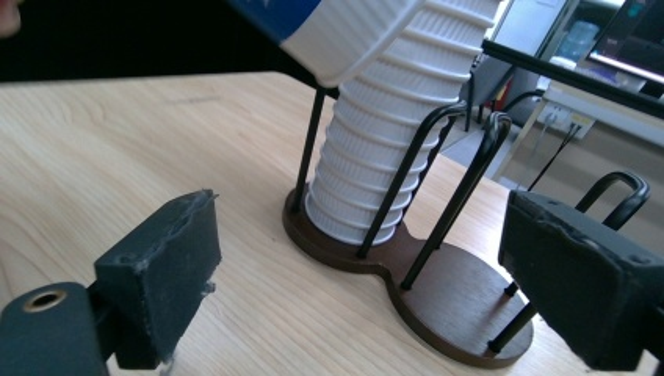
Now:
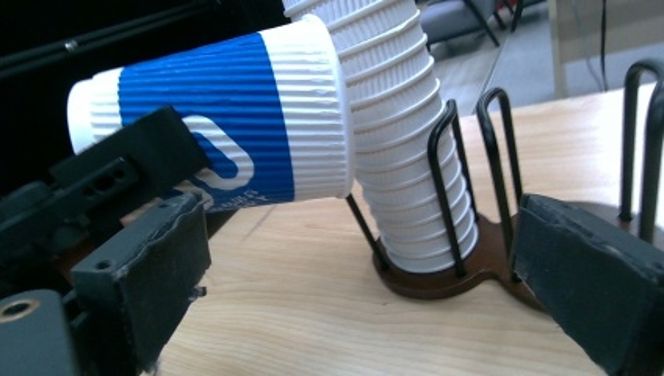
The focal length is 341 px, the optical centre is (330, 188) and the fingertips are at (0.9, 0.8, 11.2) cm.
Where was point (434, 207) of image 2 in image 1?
[385, 180]
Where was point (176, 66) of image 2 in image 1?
out of view
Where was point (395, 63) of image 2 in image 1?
[463, 18]
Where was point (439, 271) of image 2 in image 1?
[342, 242]
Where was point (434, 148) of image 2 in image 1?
[429, 126]
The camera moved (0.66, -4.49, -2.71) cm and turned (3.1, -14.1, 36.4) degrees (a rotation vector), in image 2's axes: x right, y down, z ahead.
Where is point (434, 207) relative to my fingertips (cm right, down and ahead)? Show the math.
Match in image 1: (385, 180)
Lens distortion: small
Corrected for the turn = (385, 180) rotated by (-3.1, 14.1, -36.4) degrees = (459, 137)
Disparity in y = 137 − 207 = -70 px
Pixels from centre = 137 − 188 = -51 px
Depth = (focal length × move down − pixels from centre × move ahead) / disparity = (341 × (-4.49) − (-51) × (-2.71)) / (-70) = (-1531.09 − 138.21) / (-70) = -1669.3 / (-70) = 23.8 cm
Right of the camera = (x − centre x) × depth / focal length = (434 − 330) × 23.8 / 341 = 7.3 cm
Down from the camera = (y − centre y) × depth / focal length = (207 − 188) × 23.8 / 341 = 1.3 cm
From the fingertips = (right, down, depth) − fingertips = (7.3, 1.3, 23.8) − (0.9, 0.8, 11.2) = (6.4, 0.5, 12.6) cm
Between the fingers? no
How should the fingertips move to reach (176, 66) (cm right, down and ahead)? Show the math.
Match in image 1: out of view, so can't triangulate
Depth ≈ 11.7 cm
Right of the camera = (x − centre x) × depth / focal length = (176 − 330) × 11.7 / 341 = -5.3 cm
Down from the camera = (y − centre y) × depth / focal length = (66 − 188) × 11.7 / 341 = -4.2 cm
From the fingertips = (right, down, depth) − fingertips = (-5.3, -4.2, 11.7) − (0.9, 0.8, 11.2) = (-6.2, -5.0, 0.5) cm
Between the fingers? no
